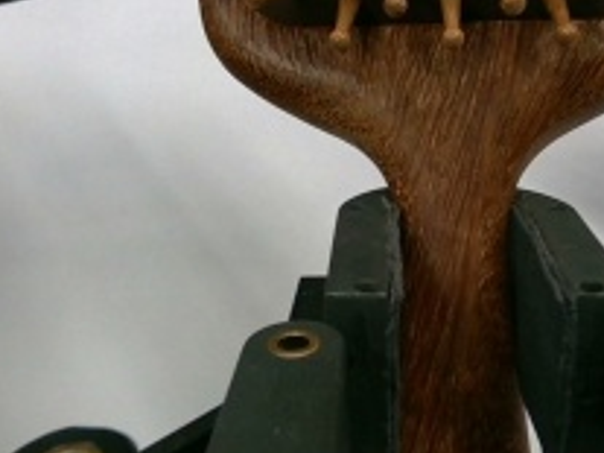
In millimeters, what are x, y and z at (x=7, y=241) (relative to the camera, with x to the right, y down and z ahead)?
(-121, 6, 286)

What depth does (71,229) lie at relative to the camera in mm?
288

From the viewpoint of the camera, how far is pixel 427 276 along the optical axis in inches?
3.45

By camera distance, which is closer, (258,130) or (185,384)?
(185,384)

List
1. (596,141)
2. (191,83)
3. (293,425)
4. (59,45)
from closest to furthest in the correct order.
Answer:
(293,425) → (596,141) → (191,83) → (59,45)

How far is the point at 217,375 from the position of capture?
22.8 cm

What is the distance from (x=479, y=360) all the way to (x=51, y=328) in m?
0.203

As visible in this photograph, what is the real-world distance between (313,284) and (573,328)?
0.123ft

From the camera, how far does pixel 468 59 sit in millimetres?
86

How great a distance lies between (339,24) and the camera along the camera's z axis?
0.086m

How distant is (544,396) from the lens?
2.94 inches

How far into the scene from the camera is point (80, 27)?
1.383 ft

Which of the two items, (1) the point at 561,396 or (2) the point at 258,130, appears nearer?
(1) the point at 561,396

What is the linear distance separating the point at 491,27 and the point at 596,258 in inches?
1.41

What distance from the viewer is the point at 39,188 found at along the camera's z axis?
0.309 meters

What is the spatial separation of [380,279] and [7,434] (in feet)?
0.620

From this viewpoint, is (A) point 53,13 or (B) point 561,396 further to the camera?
(A) point 53,13

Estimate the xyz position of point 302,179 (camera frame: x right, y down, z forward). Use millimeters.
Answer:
(1, -22, 298)

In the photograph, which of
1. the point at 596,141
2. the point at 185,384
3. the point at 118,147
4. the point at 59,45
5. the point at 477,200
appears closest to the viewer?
the point at 477,200

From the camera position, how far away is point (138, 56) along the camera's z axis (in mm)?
391

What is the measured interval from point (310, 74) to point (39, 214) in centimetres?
23.4

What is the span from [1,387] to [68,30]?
262 millimetres

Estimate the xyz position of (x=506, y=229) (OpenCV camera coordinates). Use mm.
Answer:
(29, 0, 88)
